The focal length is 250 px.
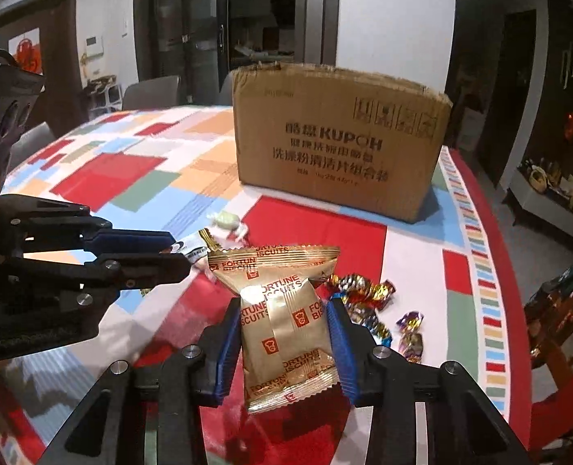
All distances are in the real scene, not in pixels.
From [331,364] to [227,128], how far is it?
53.6 cm

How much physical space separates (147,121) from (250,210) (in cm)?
59.8

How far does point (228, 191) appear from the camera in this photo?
324 millimetres

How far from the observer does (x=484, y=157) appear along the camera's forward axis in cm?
226.5

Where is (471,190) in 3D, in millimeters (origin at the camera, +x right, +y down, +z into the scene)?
(331, -77, 356)

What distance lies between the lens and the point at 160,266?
12.0 cm

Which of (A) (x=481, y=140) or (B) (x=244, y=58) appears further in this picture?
(B) (x=244, y=58)

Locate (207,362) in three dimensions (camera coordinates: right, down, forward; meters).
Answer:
(-0.027, 0.043, 0.073)

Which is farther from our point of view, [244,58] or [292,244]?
[244,58]

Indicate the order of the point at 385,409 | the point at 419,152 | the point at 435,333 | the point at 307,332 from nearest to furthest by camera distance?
the point at 385,409
the point at 307,332
the point at 435,333
the point at 419,152

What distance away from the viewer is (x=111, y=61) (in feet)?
4.726

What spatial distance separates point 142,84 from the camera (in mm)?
801

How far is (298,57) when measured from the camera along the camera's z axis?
1.359 metres

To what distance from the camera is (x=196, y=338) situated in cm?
17.3

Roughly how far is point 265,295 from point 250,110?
0.740 feet

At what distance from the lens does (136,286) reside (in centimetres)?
10.5

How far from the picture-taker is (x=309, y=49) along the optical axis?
1.245 metres

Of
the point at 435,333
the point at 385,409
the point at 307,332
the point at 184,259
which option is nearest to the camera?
the point at 385,409

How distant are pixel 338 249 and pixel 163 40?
2.185 m

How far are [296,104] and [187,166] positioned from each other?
22.9cm

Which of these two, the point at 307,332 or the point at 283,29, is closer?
the point at 307,332

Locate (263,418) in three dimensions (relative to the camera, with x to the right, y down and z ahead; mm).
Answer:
(-15, 121, 130)

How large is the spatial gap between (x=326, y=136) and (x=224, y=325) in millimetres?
217
